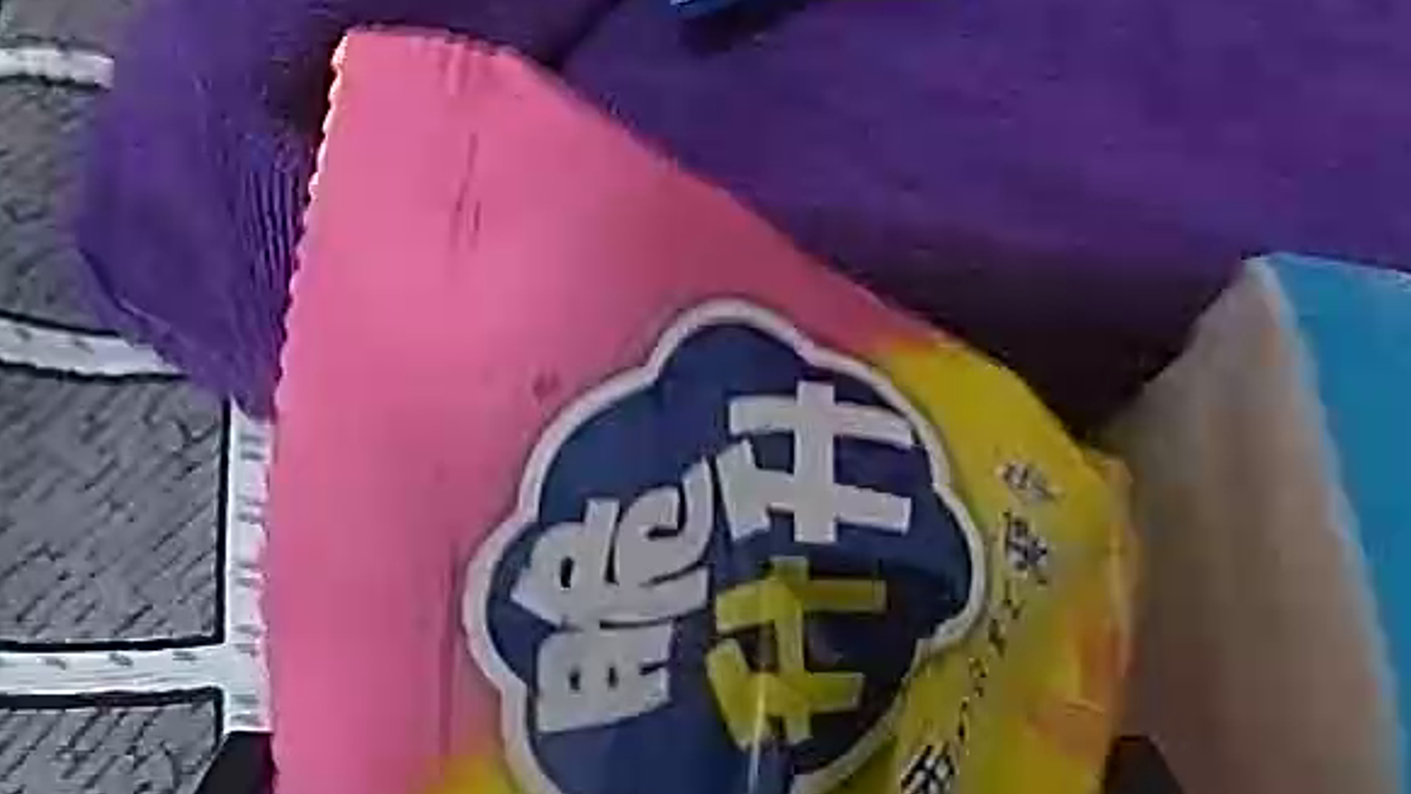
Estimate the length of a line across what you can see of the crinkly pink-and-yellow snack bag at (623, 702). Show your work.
Real size ≈ 5.7 cm
Endpoints: (271, 656), (1102, 765)
Size in pixels = √((1102 − 271)² + (765 − 656)²) = 838 px
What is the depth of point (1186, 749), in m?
0.135
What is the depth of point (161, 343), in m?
0.160
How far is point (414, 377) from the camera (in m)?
0.096
